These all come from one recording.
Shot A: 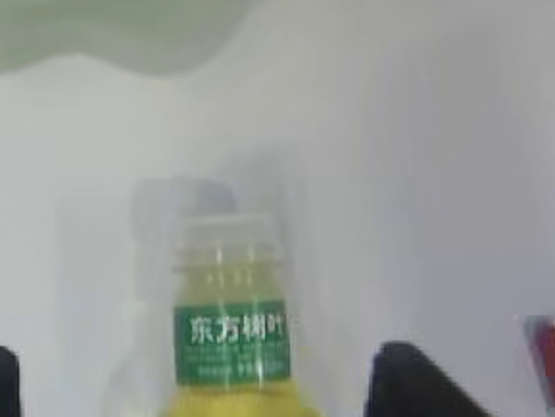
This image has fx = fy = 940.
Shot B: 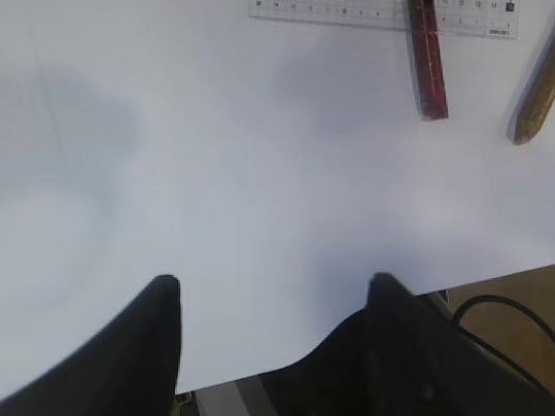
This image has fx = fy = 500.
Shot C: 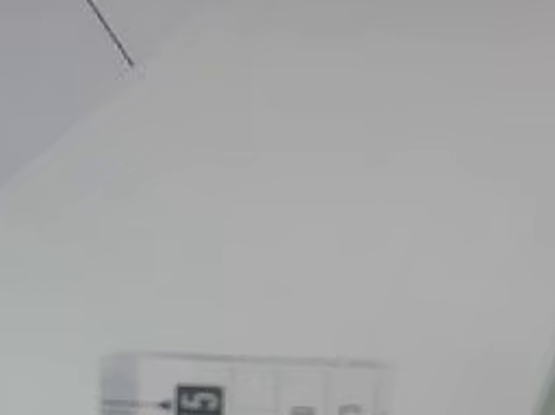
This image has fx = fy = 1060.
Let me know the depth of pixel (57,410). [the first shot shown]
35.8 cm

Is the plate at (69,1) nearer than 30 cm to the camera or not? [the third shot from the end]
nope

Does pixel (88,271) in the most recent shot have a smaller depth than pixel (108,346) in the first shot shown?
nope

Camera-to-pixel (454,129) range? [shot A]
39.7 cm

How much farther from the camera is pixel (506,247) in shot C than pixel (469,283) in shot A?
9.6 cm

